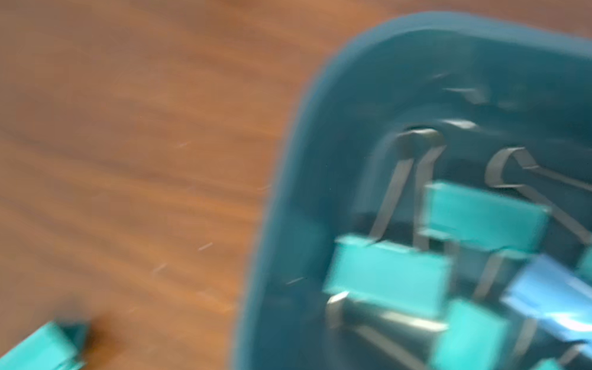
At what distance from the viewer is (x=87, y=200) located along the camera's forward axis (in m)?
0.266

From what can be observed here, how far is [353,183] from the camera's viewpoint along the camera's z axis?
202 mm

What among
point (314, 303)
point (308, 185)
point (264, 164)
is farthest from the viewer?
point (264, 164)

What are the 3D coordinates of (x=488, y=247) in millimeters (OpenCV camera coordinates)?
(90, 27, 171)

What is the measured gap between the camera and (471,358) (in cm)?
16.3

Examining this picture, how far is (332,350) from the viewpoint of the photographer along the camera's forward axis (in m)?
0.192

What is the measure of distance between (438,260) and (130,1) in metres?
0.232

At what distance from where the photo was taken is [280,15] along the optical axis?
236 millimetres

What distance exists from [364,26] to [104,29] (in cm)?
16.0

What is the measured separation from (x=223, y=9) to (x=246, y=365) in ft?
0.612

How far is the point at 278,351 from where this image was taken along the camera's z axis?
0.159 m

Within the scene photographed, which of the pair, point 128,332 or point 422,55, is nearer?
point 422,55

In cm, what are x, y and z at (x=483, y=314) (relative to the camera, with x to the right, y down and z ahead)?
(8.5, 5.5, 16.4)

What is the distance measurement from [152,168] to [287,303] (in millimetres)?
127

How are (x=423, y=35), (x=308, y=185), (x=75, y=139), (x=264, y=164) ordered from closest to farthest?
(x=423, y=35)
(x=308, y=185)
(x=264, y=164)
(x=75, y=139)

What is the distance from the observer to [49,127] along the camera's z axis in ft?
0.926

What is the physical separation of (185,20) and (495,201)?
0.200 meters

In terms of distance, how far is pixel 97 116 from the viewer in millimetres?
271

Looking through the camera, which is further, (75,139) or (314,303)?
(75,139)

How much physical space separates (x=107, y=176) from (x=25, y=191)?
5.6 cm

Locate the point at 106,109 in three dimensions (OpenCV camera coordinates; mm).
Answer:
(-107, -41, 269)

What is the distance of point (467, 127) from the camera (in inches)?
7.42

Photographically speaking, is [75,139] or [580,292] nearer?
[580,292]
